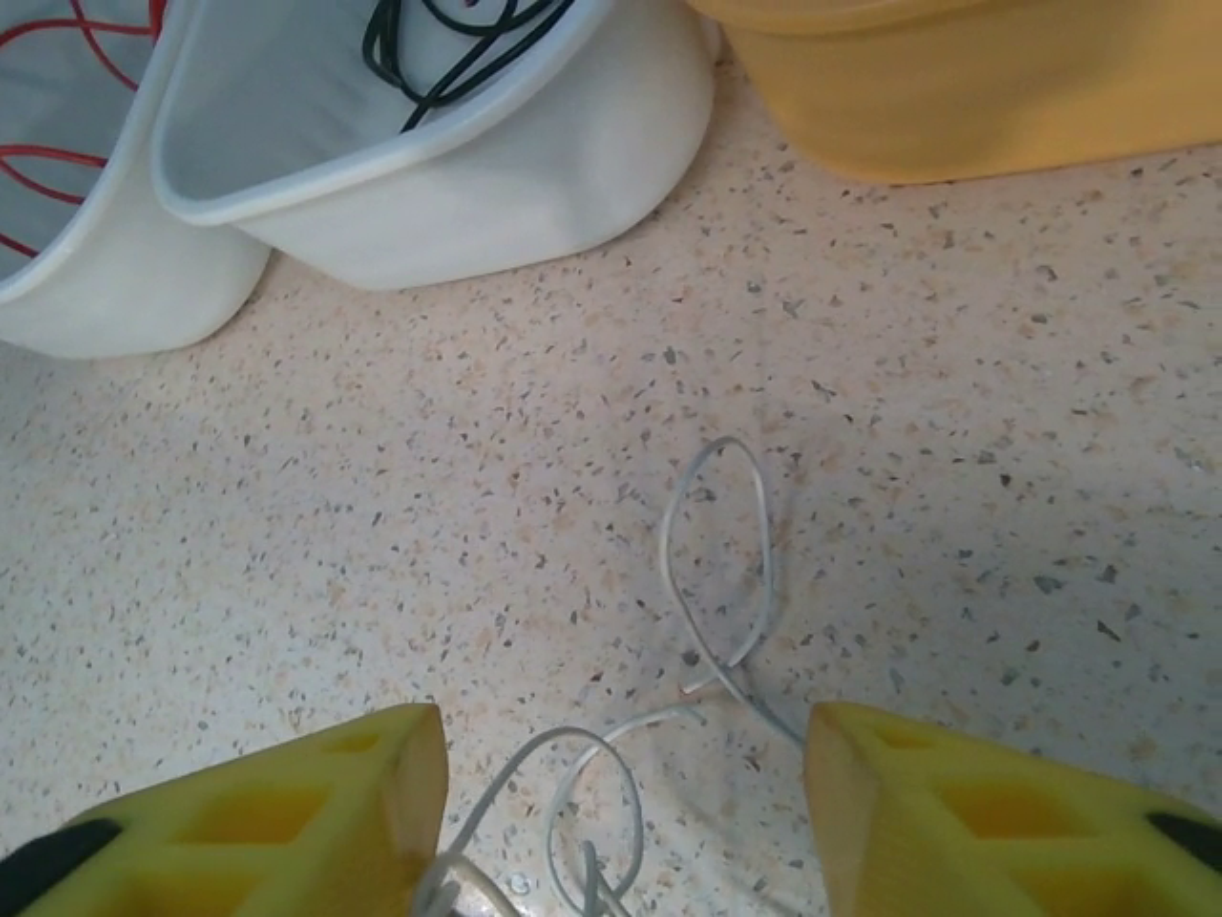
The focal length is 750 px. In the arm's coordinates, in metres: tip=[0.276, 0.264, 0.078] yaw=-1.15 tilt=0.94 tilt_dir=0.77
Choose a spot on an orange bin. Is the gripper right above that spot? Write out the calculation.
Orange bin: at (892, 90)
Spot straight below the gripper: (767, 759)
Error right in the picture ≈ 0.046 m
Error up in the picture ≈ 0.111 m
Picture right, in the arm's axes = (cos(yaw), sin(yaw)) = (cos(-1.15), sin(-1.15)) = (0.408, -0.913)
Picture up, in the arm's axes = (-sin(yaw), cos(yaw)) = (0.913, 0.408)
Move = error right × picture right + error up × picture up = 0.046 × (0.408, -0.913) + 0.111 × (0.913, 0.408) = (0.120, 0.003) m
Goal = tip + move = (0.276, 0.264) + (0.120, 0.003) = (0.396, 0.267) m
Distance to move = √(0.120² + 0.003²) = 0.120 m
Lined up (within 0.02 m)? 0.120 ≥ 0.02, so no
